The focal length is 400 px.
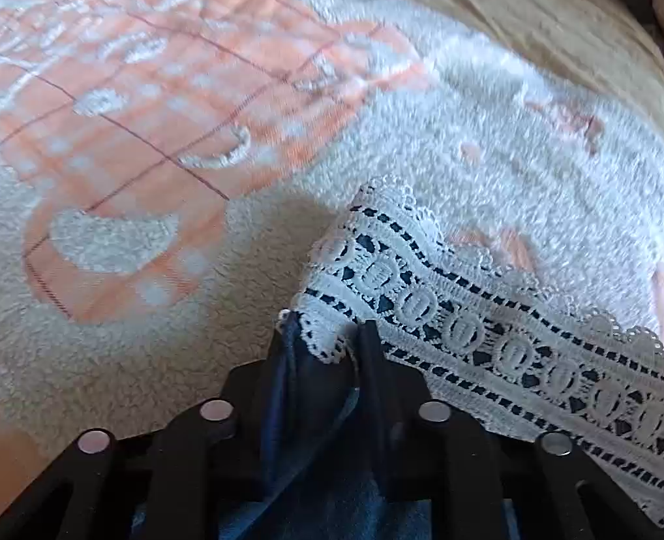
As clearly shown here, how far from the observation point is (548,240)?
0.16 metres

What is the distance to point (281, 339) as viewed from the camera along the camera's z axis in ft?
0.34

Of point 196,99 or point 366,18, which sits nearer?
point 196,99

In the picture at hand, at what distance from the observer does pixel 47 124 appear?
0.15 meters

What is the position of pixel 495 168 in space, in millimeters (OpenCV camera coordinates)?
(79, -48, 179)

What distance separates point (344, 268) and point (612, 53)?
46.0 cm

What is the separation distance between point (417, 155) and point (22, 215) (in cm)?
17.6

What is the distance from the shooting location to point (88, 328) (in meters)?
0.12

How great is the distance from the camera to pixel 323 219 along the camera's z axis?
5.95 inches

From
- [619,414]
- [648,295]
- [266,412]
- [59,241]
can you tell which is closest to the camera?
[266,412]

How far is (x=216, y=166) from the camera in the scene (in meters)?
0.16

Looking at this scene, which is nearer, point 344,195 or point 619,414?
point 619,414

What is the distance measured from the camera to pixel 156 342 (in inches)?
4.67

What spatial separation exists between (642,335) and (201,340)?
0.496ft

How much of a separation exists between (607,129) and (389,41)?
16.9cm

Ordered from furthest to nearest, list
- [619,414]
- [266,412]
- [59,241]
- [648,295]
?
[648,295] > [59,241] > [619,414] > [266,412]

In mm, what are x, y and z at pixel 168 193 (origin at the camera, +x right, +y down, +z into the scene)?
(-64, -29, 147)

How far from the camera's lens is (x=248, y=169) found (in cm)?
15.8

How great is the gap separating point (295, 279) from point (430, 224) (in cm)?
4.9

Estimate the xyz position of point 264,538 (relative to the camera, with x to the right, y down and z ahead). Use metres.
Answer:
(-0.017, 0.069, 0.085)

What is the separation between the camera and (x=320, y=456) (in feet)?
0.32

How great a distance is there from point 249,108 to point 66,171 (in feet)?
0.30

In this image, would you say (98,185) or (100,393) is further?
(98,185)
